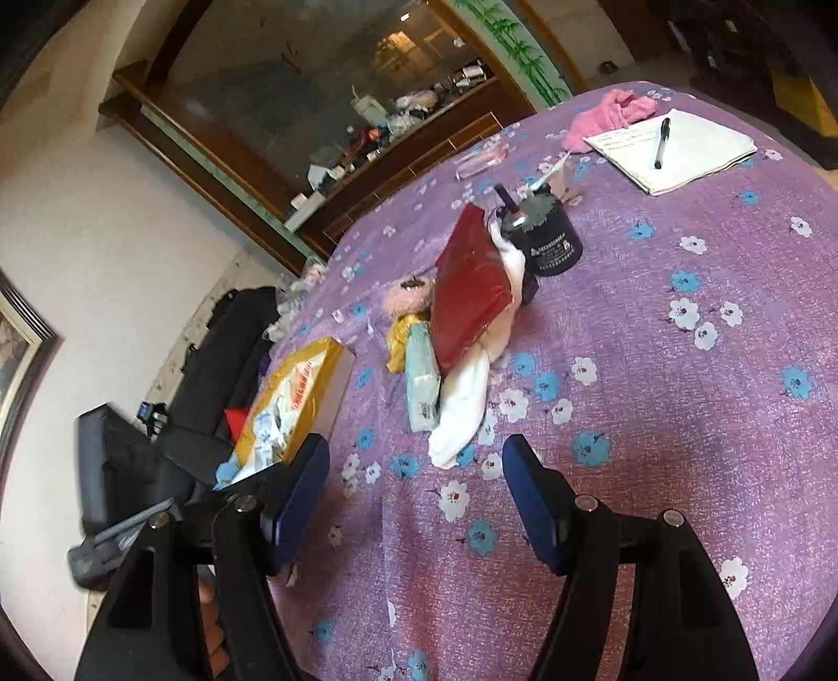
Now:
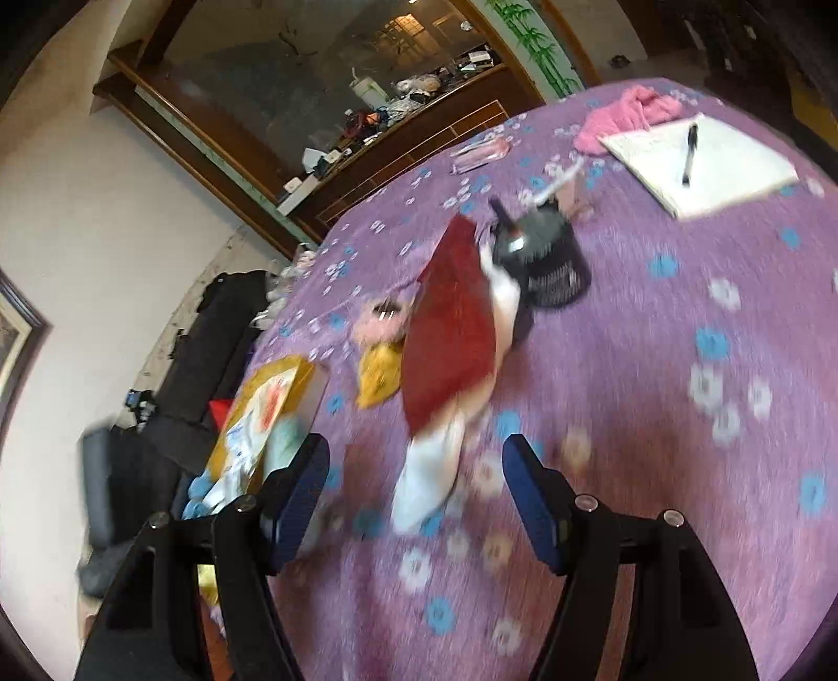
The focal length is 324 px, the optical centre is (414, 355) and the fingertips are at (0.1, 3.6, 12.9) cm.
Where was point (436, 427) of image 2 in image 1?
[464, 368]
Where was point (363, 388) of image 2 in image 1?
[394, 353]
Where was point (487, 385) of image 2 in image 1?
[505, 332]
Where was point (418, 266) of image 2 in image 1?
[433, 255]
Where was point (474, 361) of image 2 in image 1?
[495, 306]
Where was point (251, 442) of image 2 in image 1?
[281, 423]
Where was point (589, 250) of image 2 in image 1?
[579, 227]
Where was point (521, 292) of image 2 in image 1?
[526, 258]
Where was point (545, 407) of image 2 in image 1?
[554, 343]
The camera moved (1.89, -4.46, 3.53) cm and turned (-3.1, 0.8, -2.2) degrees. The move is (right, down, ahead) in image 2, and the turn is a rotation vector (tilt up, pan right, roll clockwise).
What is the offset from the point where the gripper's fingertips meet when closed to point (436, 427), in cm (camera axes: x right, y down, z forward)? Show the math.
Same point in image 1: (464, 368)
Lens distortion: small
Corrected for the turn = (464, 368) rotated by (3.1, -0.8, 2.2) degrees = (459, 352)
Disparity in y = 352 - 427 = -75 px
Pixels from centre = 352 - 355 = -3 px
Depth = (focal length × move down - pixels from centre × move ahead) / disparity = (324 × (-4.46) - (-3) × 3.53) / (-75) = (-1445.04 - (-10.59)) / (-75) = -1434.45 / (-75) = 19.1 cm
Right of the camera = (x - centre x) × depth / focal length = (436 - 414) × 19.1 / 324 = 1.3 cm
Down from the camera = (y - centre y) × depth / focal length = (427 - 355) × 19.1 / 324 = 4.2 cm
From the fingertips = (right, down, depth) - fingertips = (1.3, 4.2, 19.1) - (0.1, 3.6, 12.9) = (1.2, 0.6, 6.2) cm
Between the fingers? no
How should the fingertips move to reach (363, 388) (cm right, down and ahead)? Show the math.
Same point in image 1: (394, 353)
Lens distortion: small
Corrected for the turn = (394, 353) rotated by (3.1, -0.8, 2.2) degrees = (390, 335)
Disparity in y = 335 - 388 = -53 px
Pixels from centre = 335 - 355 = -20 px
Depth = (focal length × move down - pixels from centre × move ahead) / disparity = (324 × (-4.46) - (-20) × 3.53) / (-53) = (-1445.04 - (-70.6)) / (-53) = -1374.44 / (-53) = 25.9 cm
Right of the camera = (x - centre x) × depth / focal length = (363 - 414) × 25.9 / 324 = -4.1 cm
Down from the camera = (y - centre y) × depth / focal length = (388 - 355) × 25.9 / 324 = 2.6 cm
From the fingertips = (right, down, depth) - fingertips = (-4.1, 2.6, 25.9) - (0.1, 3.6, 12.9) = (-4.2, -1.0, 13.0) cm
Between the fingers? no
